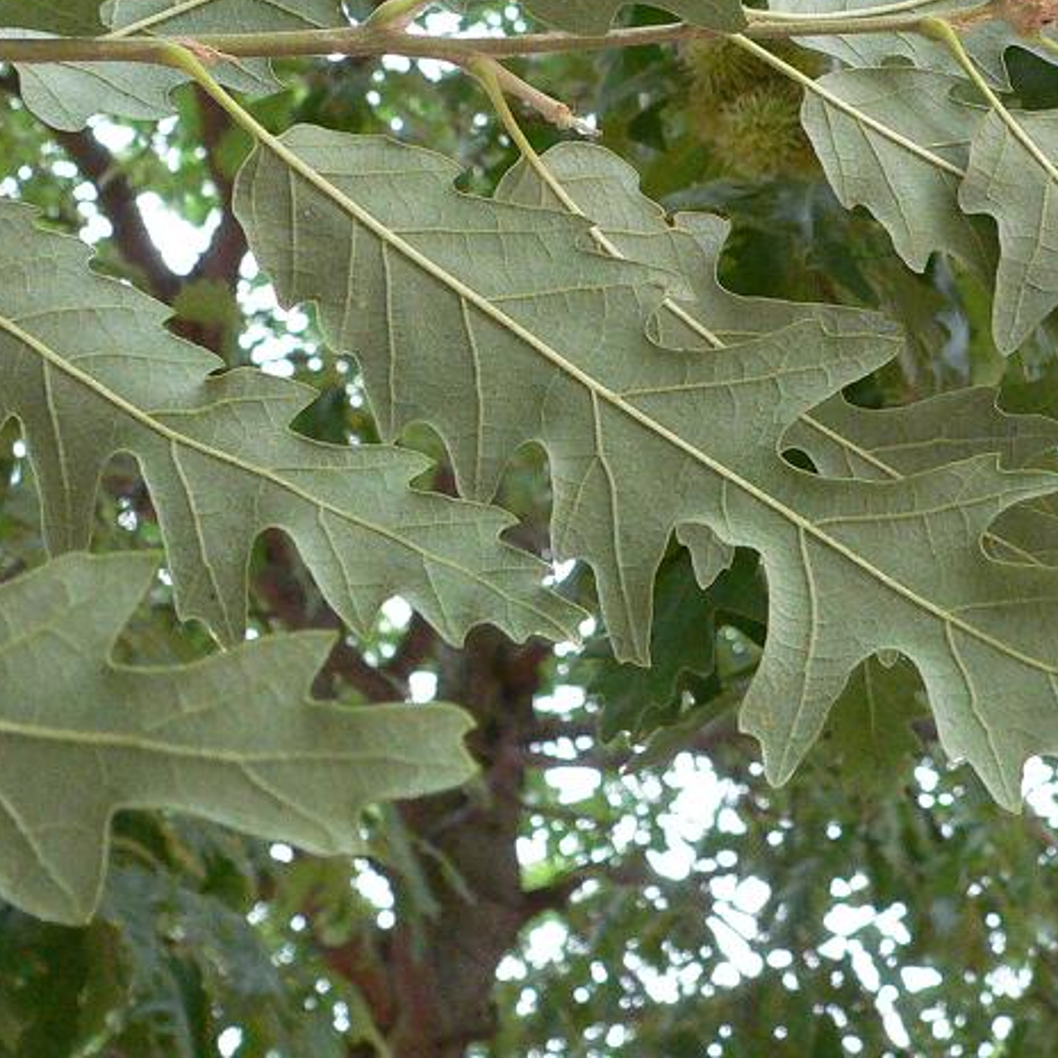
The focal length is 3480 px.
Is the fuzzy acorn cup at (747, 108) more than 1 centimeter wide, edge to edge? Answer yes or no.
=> Yes
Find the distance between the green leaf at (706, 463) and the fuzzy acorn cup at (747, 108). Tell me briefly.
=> ~21.2 centimeters
